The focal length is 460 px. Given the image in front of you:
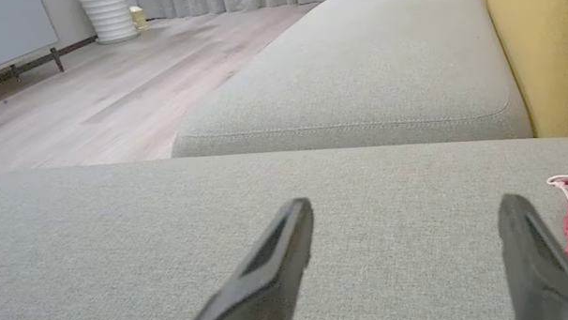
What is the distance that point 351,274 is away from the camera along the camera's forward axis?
1.018ft

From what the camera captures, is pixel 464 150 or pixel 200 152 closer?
pixel 464 150

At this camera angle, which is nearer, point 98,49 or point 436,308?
point 436,308

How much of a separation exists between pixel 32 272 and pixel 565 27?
1.947 feet

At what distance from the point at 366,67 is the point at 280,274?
2.374ft

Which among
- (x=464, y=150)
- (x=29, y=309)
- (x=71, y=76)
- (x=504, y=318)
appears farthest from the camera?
(x=71, y=76)

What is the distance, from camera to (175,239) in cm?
40.5

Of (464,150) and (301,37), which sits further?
(301,37)

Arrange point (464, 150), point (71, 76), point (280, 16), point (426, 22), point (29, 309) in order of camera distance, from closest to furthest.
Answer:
point (29, 309), point (464, 150), point (426, 22), point (71, 76), point (280, 16)

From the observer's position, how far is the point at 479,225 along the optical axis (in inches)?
12.59

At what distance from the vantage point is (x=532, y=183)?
13.87 inches

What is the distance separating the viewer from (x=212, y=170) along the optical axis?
0.533m

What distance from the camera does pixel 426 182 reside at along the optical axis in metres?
0.395

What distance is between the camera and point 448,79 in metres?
0.683

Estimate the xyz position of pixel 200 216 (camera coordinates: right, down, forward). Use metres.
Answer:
(-0.070, 0.049, 0.429)

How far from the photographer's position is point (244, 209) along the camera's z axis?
1.388 ft

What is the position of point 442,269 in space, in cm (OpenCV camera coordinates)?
(10.3, 7.3, 29.0)

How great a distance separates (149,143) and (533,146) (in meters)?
1.493

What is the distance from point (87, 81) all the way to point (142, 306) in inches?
103.79

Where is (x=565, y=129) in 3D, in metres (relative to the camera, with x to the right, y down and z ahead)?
(0.369, -0.042, 0.547)

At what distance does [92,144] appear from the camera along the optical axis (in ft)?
6.034

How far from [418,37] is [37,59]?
9.882 ft

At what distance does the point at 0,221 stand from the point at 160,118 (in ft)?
4.745
